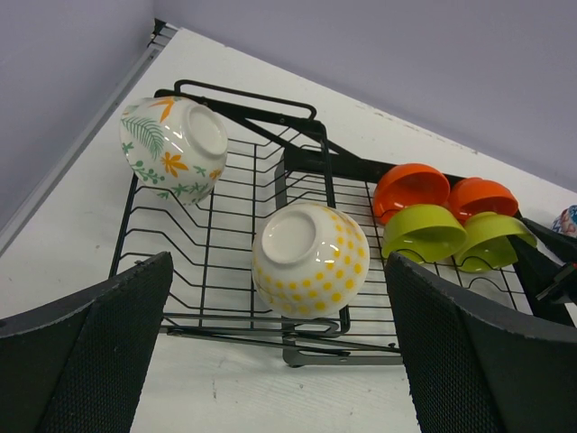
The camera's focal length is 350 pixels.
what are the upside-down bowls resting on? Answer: a black wire dish rack
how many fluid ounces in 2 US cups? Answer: There are 16 US fluid ounces in 2 US cups.
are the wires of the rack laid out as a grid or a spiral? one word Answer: grid
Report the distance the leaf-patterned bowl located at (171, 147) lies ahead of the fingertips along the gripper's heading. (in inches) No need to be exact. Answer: Estimated 6 inches.
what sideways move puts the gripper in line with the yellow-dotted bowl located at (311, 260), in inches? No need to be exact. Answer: Should be 1 inch right.
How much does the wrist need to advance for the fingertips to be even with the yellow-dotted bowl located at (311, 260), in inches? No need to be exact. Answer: Estimated 3 inches.
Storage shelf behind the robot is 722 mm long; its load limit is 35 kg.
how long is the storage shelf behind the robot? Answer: The storage shelf is 722 mm long.
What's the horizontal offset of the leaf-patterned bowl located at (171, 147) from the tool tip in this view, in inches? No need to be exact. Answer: Estimate: 4 inches left.
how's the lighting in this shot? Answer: dim but even
